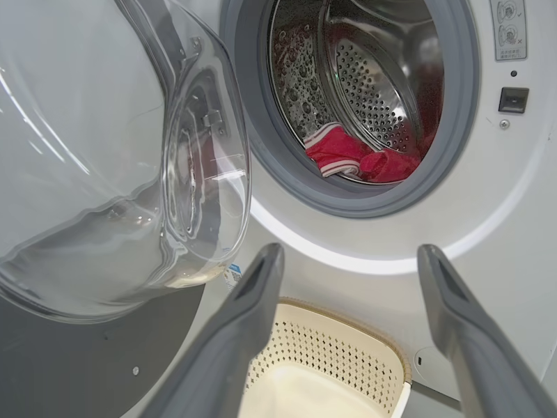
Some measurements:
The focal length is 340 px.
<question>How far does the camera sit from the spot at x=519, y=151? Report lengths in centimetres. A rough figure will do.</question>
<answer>around 28 centimetres</answer>
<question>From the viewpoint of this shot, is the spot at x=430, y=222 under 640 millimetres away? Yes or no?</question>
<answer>yes</answer>
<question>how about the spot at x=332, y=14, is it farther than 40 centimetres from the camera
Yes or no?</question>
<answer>yes</answer>
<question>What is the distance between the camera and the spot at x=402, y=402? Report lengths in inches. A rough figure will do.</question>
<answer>around 14 inches</answer>
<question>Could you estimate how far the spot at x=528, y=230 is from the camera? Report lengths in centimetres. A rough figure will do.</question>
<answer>around 29 centimetres</answer>
